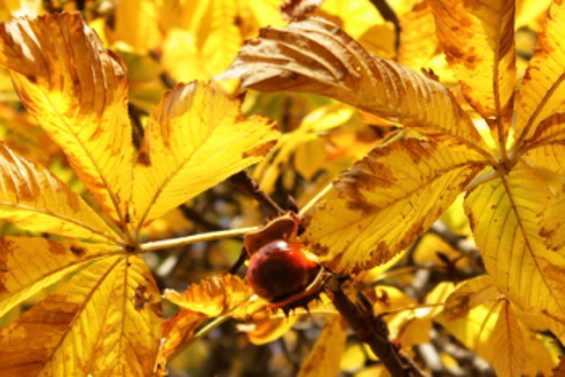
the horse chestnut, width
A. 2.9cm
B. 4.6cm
A
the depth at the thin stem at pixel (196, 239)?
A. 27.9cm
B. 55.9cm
B
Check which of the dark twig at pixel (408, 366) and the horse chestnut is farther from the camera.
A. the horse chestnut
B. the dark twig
B
